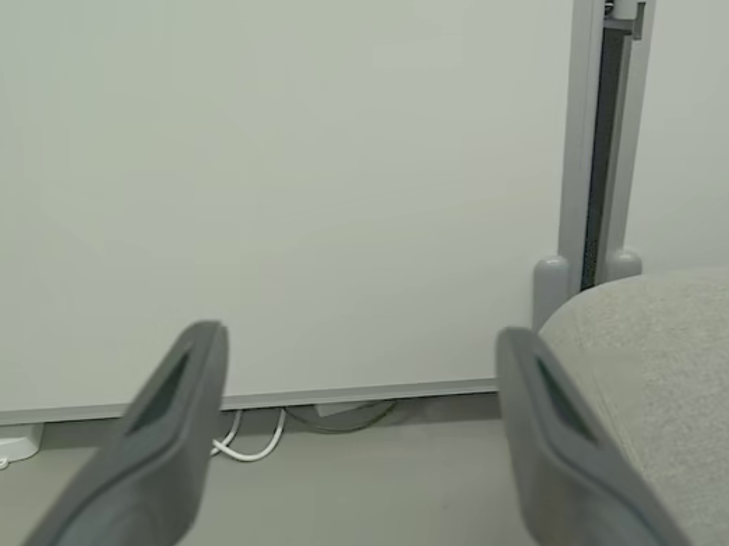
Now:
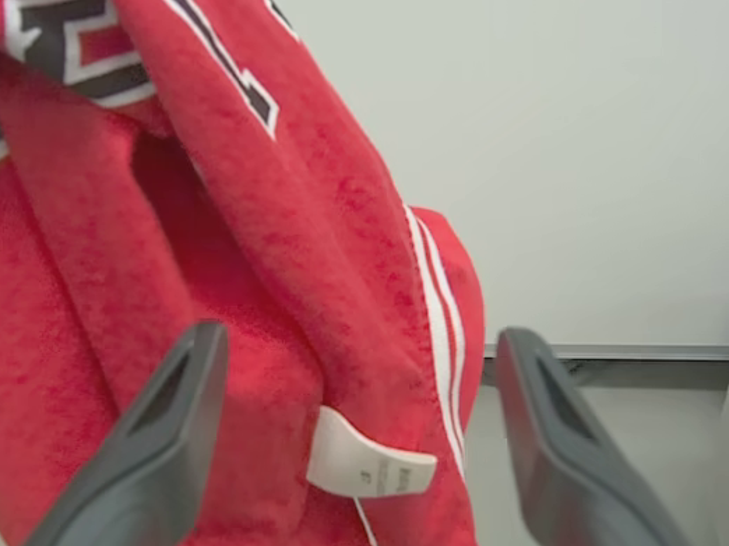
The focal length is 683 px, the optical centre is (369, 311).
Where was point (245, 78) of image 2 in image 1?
moved
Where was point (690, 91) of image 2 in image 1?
[464, 143]
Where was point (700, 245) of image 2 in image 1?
[489, 284]
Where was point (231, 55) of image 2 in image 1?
moved
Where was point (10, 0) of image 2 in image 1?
moved
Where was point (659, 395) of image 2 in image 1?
[470, 427]
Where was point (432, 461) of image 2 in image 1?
out of view
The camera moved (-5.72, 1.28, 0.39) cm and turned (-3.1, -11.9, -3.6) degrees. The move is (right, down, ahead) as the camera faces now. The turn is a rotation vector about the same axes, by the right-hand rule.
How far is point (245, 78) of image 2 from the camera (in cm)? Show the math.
Match in image 1: it moved, so can't triangulate
Depth by eye ≈ 12.5 cm
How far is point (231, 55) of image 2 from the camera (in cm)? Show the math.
Match in image 1: it moved, so can't triangulate
Depth by eye ≈ 12.4 cm
